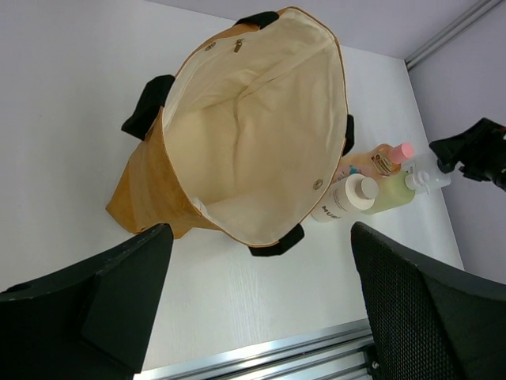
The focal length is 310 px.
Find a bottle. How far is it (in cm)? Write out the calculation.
Position in the image: (352, 195)
Opposite edges: (336, 183), (351, 214)
Size in pixels = √((351 − 336)² + (214 − 183)²) = 34 px
Physical size ≈ 6.3 cm
Depth = focal length × physical size / size in pixels = 310 × 6.3 / 34 = 57.4 cm
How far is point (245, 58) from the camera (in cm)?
47.0
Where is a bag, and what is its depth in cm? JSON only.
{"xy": [236, 157], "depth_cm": 61.7}
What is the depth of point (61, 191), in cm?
48.7
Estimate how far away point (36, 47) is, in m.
0.535
